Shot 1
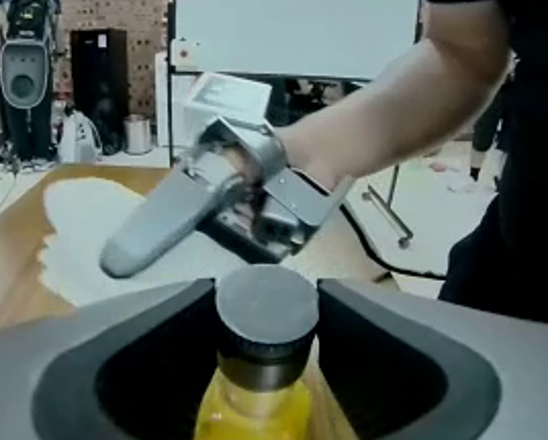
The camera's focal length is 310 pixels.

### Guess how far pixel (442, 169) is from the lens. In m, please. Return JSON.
{"answer_m": 2.53}

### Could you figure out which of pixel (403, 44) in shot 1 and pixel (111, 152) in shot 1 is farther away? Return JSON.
{"answer": "pixel (111, 152) in shot 1"}

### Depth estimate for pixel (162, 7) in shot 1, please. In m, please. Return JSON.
{"answer_m": 2.36}

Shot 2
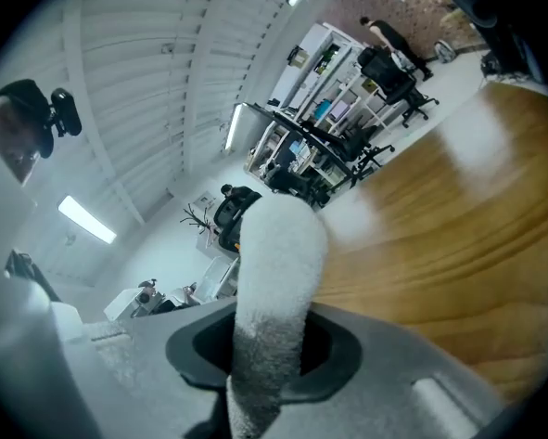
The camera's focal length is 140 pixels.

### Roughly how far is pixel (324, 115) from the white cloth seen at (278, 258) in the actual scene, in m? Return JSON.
{"answer_m": 3.22}

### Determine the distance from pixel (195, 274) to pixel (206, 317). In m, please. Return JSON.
{"answer_m": 2.87}

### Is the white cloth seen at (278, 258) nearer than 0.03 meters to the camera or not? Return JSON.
{"answer": false}

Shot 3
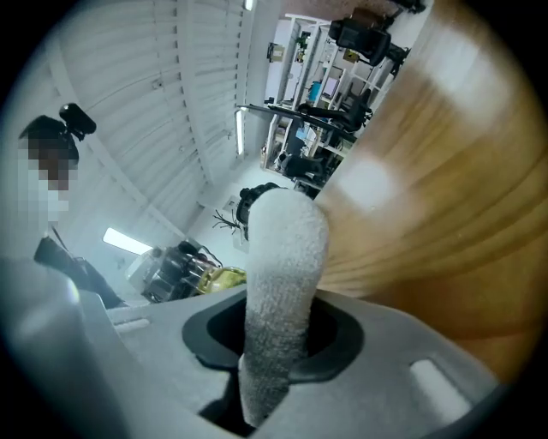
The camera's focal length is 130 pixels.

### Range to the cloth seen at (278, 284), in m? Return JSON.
{"answer_m": 0.07}

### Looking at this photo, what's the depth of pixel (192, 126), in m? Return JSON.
{"answer_m": 1.80}

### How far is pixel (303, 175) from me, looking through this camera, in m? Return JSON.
{"answer_m": 2.30}

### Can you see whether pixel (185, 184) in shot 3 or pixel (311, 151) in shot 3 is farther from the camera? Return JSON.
{"answer": "pixel (185, 184) in shot 3"}

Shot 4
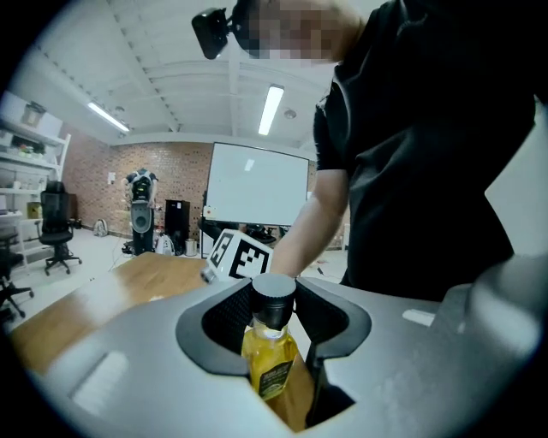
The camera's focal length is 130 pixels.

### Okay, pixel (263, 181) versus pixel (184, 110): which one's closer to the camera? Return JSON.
{"answer": "pixel (263, 181)"}

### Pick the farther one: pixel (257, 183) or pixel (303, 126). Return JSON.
{"answer": "pixel (303, 126)"}

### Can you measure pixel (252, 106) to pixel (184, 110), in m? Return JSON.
{"answer_m": 1.55}

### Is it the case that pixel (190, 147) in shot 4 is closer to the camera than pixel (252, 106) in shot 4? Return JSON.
{"answer": false}

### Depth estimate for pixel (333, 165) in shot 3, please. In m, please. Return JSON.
{"answer_m": 2.21}

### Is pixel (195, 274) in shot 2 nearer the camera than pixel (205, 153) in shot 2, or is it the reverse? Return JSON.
{"answer": "pixel (195, 274) in shot 2"}

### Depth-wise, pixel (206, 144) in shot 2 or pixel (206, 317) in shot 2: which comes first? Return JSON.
{"answer": "pixel (206, 317) in shot 2"}

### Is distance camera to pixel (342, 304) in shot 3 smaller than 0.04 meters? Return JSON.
{"answer": false}

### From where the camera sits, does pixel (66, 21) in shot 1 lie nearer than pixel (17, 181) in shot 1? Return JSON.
{"answer": false}

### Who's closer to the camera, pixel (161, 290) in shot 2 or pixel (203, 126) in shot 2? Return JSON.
{"answer": "pixel (161, 290) in shot 2"}

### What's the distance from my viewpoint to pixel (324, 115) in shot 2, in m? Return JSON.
{"answer_m": 2.34}

